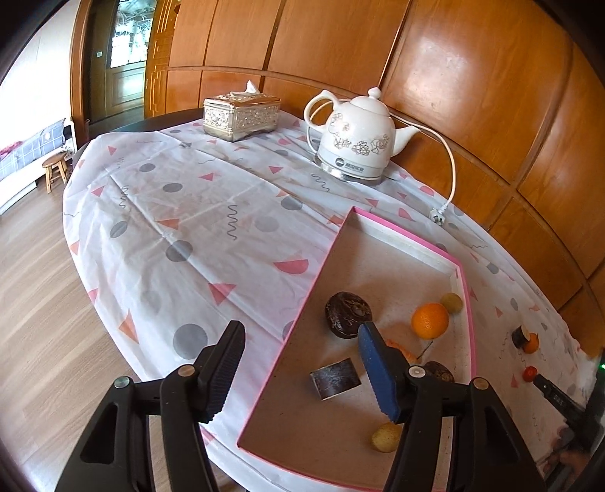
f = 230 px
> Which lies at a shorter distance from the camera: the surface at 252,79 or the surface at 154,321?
the surface at 154,321
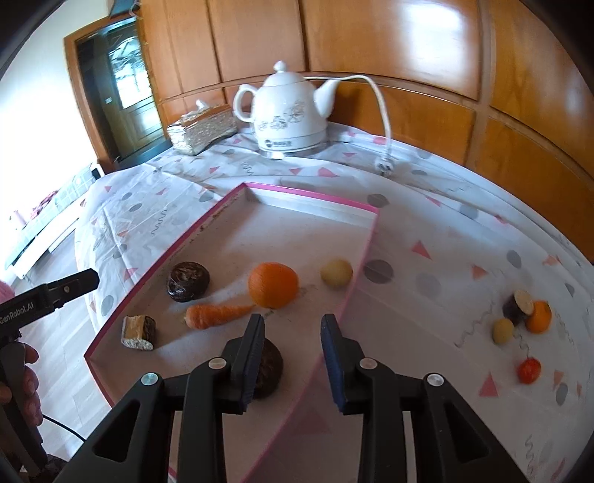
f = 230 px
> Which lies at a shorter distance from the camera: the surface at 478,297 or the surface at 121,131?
the surface at 478,297
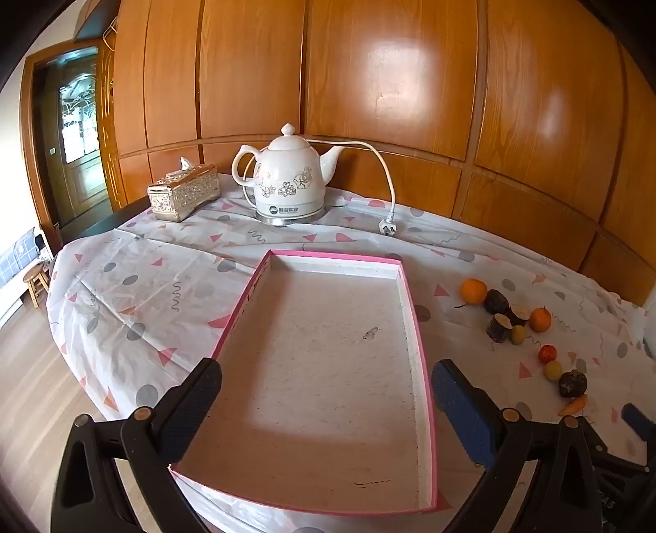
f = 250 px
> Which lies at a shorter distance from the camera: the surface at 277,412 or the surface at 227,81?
the surface at 277,412
